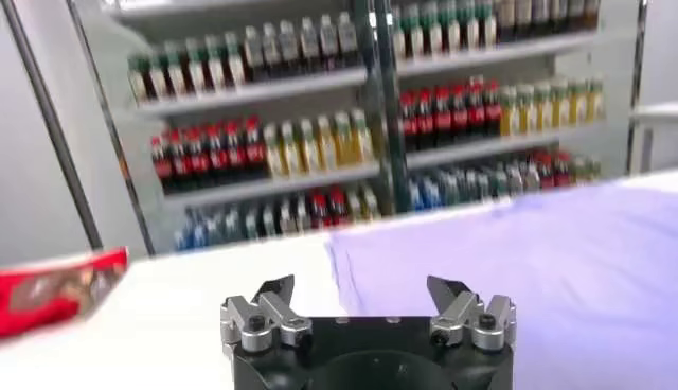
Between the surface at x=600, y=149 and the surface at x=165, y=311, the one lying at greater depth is the surface at x=600, y=149.
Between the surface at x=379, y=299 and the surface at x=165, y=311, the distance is 236 mm.
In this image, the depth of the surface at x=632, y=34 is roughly 1295 mm.
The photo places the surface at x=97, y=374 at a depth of 315 mm.
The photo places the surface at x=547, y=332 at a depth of 290 mm.
